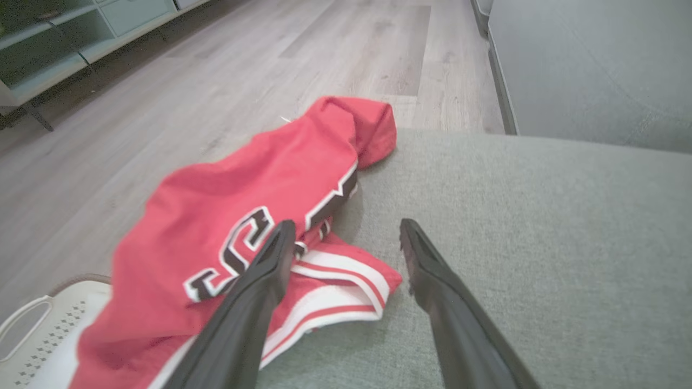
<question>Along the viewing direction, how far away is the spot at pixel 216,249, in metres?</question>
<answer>Somewhere near 0.152 metres.</answer>
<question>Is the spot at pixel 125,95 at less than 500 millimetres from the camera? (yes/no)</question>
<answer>No.</answer>
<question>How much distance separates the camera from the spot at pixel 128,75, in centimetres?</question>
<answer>152.8 centimetres, roughly.</answer>
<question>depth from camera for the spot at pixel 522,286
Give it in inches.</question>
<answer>Looks like 6.0 inches.</answer>
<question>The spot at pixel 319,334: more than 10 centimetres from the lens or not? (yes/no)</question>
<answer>Yes.</answer>
